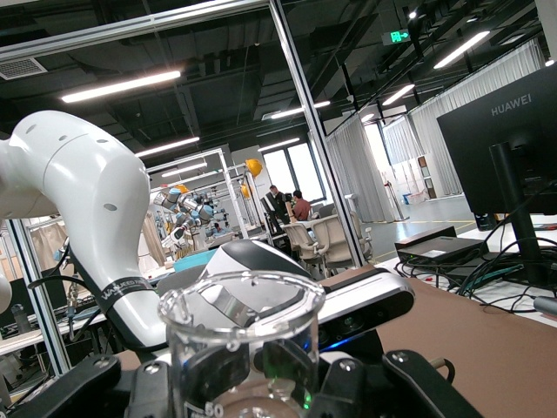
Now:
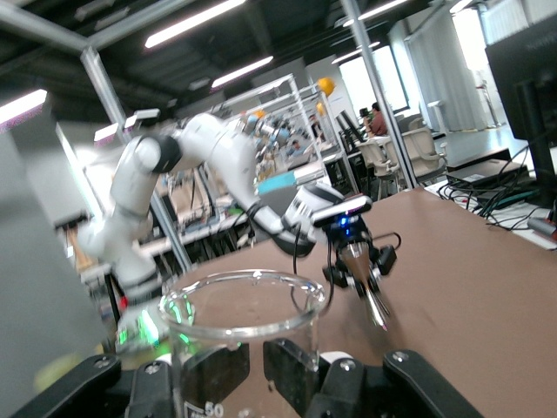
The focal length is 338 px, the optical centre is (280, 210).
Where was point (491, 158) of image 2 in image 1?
[440, 236]
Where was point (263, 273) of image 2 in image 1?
moved
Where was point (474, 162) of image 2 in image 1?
[424, 239]
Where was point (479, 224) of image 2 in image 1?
[470, 305]
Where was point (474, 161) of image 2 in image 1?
[424, 238]
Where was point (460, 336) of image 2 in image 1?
out of view
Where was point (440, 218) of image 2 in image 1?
hidden
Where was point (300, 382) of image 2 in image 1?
on the gripper
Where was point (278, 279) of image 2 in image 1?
moved
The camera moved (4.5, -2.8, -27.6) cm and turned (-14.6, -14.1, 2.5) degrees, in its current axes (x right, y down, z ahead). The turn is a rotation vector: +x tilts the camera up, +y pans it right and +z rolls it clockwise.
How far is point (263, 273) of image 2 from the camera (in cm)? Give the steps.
In image 1: it moved, so can't triangulate
Depth ≈ 14.6 cm
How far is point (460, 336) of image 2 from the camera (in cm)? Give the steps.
In image 1: out of view, so can't triangulate
Depth ≈ 55.2 cm
